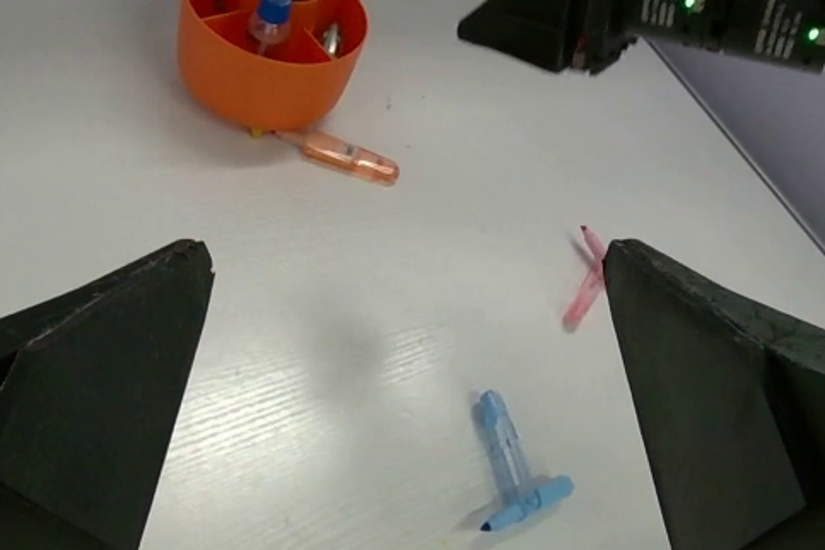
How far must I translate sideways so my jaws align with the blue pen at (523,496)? right: 6.7 cm
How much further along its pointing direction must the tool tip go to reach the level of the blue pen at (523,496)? 3.4 cm
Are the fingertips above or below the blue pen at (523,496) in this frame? above
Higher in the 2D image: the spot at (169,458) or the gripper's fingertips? the gripper's fingertips
